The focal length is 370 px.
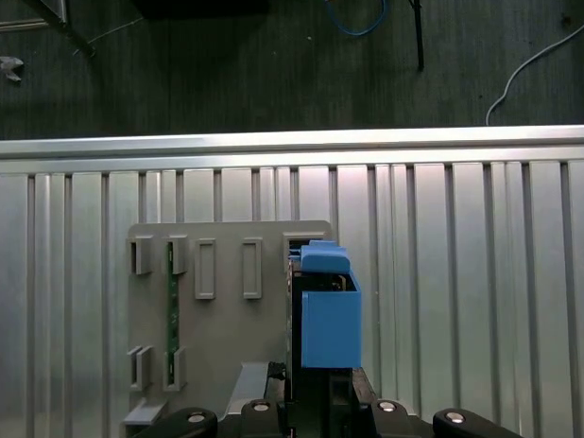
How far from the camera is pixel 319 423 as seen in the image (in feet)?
0.403

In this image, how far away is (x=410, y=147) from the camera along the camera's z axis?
0.390m

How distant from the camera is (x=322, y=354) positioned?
11.9cm

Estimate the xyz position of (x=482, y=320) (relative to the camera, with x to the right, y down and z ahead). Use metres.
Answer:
(0.195, 0.103, 0.379)

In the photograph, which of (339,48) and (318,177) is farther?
(339,48)

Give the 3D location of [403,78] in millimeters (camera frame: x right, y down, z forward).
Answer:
(372, -471, 1247)

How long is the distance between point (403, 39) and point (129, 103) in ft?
3.104

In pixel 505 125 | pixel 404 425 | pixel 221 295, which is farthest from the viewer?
pixel 505 125

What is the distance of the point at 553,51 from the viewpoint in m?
1.247

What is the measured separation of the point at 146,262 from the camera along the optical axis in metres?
0.366

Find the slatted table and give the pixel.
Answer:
(483, 272)

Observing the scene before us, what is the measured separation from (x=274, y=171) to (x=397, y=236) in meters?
0.143

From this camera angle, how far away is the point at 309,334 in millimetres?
120

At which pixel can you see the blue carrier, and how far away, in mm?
[328, 328], 120 mm

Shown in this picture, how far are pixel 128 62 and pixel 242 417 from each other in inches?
55.48

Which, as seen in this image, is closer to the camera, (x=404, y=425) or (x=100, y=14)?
(x=404, y=425)

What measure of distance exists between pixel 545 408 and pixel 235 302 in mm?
331

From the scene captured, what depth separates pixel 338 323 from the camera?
0.120m

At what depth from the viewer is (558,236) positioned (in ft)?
1.247
